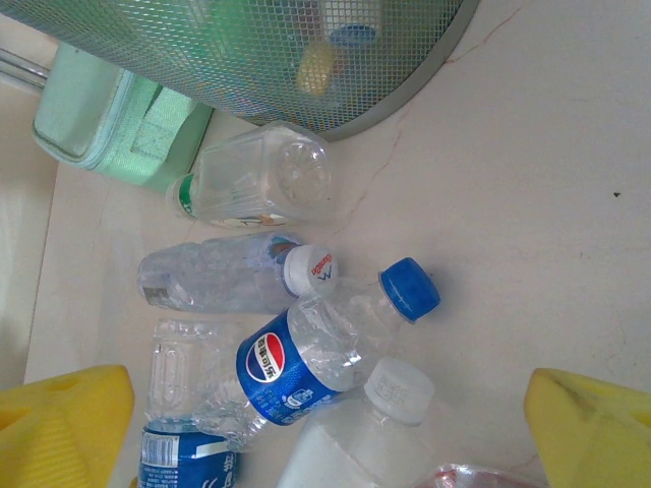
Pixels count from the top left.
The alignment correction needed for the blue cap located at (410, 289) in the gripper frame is 1.6 inches to the right and 1.5 inches down.
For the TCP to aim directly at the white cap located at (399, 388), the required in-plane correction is 1.3 inches to the right and 2.7 inches down.
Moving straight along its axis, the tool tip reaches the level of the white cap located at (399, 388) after 2.6 inches.
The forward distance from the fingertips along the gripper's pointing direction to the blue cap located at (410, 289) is 3.9 inches.
